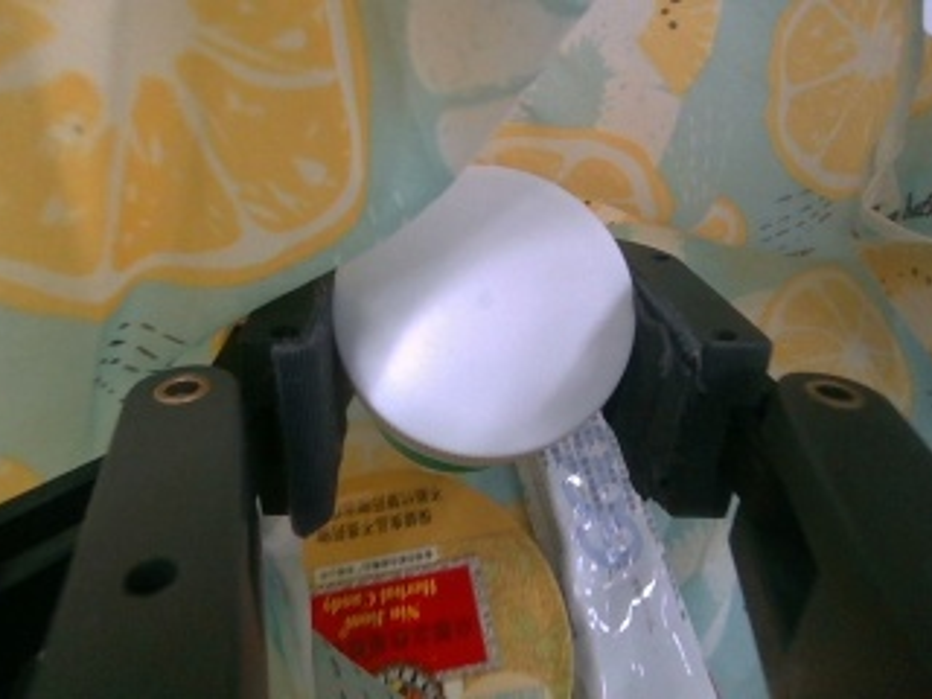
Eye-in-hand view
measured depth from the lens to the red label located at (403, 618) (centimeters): 12.5
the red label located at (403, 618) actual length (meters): 0.030
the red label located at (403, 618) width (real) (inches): 0.6
